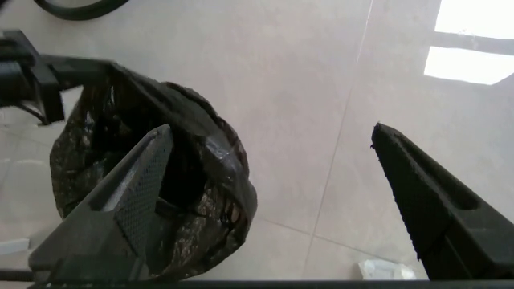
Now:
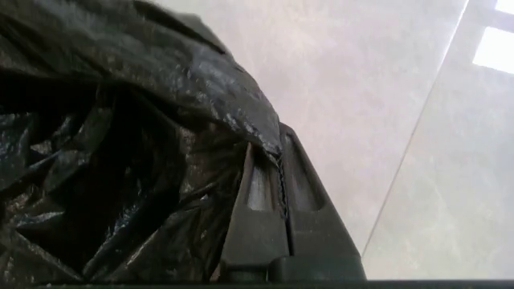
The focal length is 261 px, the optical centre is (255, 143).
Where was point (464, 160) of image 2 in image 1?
[370, 151]
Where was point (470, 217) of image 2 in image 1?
[378, 186]
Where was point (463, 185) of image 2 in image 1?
[372, 167]
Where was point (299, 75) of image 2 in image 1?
[263, 108]
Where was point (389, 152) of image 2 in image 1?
[325, 152]
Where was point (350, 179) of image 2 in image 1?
[303, 172]
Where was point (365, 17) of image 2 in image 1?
[300, 68]
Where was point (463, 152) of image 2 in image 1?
[368, 146]
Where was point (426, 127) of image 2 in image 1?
[345, 133]
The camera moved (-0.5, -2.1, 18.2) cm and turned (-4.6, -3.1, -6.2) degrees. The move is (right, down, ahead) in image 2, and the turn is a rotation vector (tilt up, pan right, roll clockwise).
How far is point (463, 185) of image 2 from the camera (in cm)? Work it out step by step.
Match in image 1: (372, 167)
Lens distortion: small
Without the rotation = (372, 167) rotated by (4.6, 3.1, 6.2) degrees = (386, 160)
Shift in x = 386 - 463 = -77 px
Pixels from centre = 386 - 255 = 131 px
Depth = (focal length * move right - pixels from centre * move ahead) / shift = (261 * (-0.5) - 131 * 18.2) / (-77) = (-130.5 - 2384.2) / (-77) = -2514.7 / (-77) = 32.7 cm
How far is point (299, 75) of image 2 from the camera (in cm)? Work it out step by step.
Match in image 1: (263, 108)
Lens distortion: small
Without the rotation = (263, 108) rotated by (4.6, 3.1, 6.2) degrees = (282, 88)
Shift in x = 282 - 299 = -17 px
Pixels from centre = 282 - 255 = 27 px
Depth = (focal length * move right - pixels from centre * move ahead) / shift = (261 * (-0.5) - 27 * 18.2) / (-17) = (-130.5 - 491.4) / (-17) = -621.9 / (-17) = 36.6 cm
